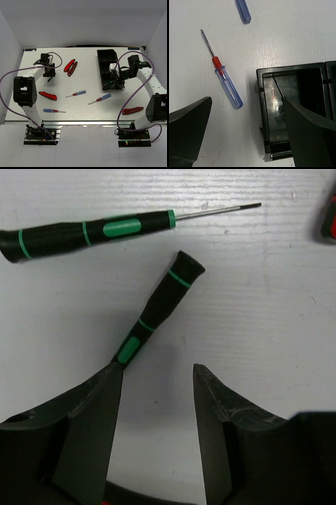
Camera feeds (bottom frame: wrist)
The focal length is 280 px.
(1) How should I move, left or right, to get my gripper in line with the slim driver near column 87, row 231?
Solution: left
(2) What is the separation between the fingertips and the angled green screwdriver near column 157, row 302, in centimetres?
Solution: 4.2
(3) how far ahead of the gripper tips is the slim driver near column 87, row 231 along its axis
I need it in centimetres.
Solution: 5.9
